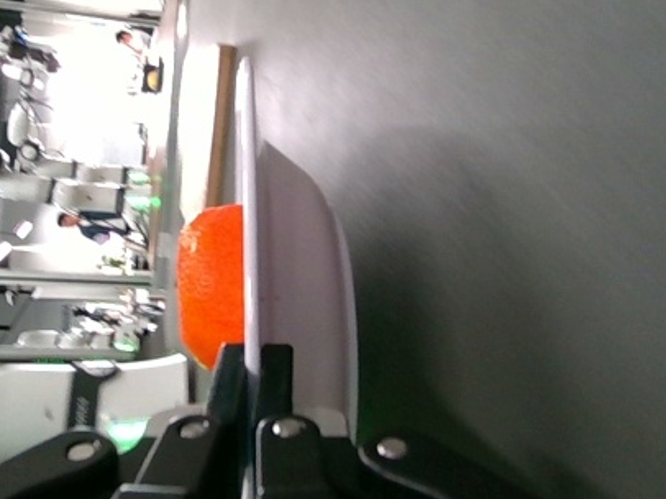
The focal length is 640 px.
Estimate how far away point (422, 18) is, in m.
0.231
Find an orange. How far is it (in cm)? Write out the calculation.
Position in the image: (212, 283)
Edge pixels: (209, 207), (209, 370)
Apparent span = 370 - 207 = 163 px
Actual span ~ 5.6 cm
Depth = focal length * actual span / apparent span = 640 * 5.6 / 163 = 22.0 cm
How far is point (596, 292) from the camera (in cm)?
13.5
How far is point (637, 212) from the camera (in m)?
0.126
